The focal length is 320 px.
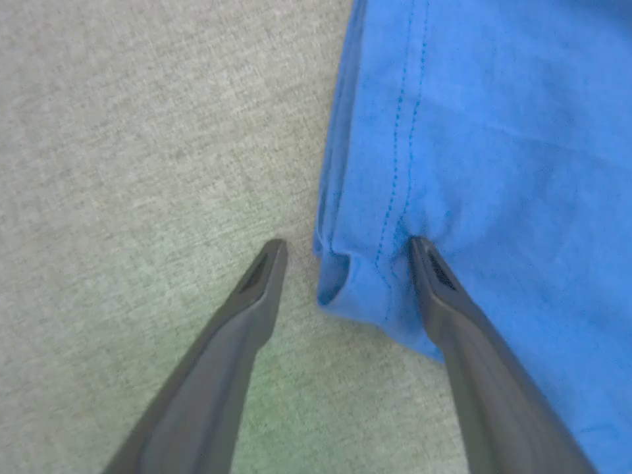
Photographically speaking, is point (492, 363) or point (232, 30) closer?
point (492, 363)

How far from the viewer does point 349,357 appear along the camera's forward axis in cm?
9.8

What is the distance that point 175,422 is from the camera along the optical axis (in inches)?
2.30

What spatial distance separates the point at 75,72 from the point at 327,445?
138 millimetres

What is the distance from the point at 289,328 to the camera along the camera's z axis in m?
0.098

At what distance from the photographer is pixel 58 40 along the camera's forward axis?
0.097 metres

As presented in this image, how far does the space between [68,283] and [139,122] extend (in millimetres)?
54

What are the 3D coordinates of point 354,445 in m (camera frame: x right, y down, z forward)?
(0.012, 0.065, 0.101)

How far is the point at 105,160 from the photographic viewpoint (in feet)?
0.319

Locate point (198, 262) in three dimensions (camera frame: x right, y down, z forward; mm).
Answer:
(-35, 7, 98)

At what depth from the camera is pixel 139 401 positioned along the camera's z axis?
0.343ft

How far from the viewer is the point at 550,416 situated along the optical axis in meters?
0.054

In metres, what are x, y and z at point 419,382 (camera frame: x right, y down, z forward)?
(0.031, 0.044, 0.097)

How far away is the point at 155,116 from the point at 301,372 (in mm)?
87

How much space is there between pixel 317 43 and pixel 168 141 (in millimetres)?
52

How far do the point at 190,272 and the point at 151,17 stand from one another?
3.00 inches

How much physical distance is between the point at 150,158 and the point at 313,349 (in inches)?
2.93

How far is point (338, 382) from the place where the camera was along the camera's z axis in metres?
0.099

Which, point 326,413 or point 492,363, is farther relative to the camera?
point 326,413

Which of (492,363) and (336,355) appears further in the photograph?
(336,355)

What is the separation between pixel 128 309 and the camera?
0.332 feet
